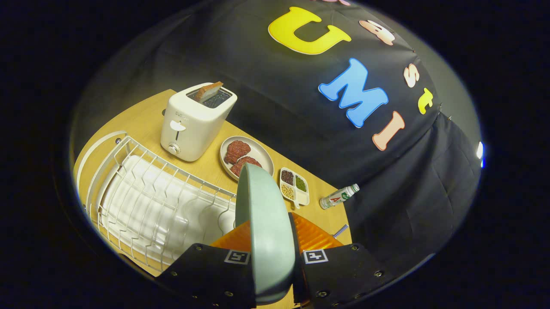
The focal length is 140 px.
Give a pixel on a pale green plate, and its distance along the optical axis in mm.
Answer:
(266,231), 73 mm

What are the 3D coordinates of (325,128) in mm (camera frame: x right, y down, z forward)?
(236, -180, 667)

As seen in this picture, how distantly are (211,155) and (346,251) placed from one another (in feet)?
1.40

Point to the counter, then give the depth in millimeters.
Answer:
(206, 171), 350 millimeters

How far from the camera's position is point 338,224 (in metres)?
0.56

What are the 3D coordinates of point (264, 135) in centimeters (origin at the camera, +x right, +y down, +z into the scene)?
(-7.1, -13.6, 67.5)

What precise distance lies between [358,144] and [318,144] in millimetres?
259

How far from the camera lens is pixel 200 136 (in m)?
0.27

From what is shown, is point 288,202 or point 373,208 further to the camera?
point 373,208

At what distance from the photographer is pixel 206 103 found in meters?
0.28

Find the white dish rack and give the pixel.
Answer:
[150,206]

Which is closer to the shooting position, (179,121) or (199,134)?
(179,121)

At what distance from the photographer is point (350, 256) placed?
54 mm

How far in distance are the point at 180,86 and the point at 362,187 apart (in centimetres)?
134.5

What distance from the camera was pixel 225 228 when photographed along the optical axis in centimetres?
27.4

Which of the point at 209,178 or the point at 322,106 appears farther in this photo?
the point at 322,106

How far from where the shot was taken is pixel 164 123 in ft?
0.75

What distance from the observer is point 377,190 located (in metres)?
0.83

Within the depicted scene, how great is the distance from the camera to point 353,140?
71.6cm

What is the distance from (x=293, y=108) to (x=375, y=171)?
783 mm
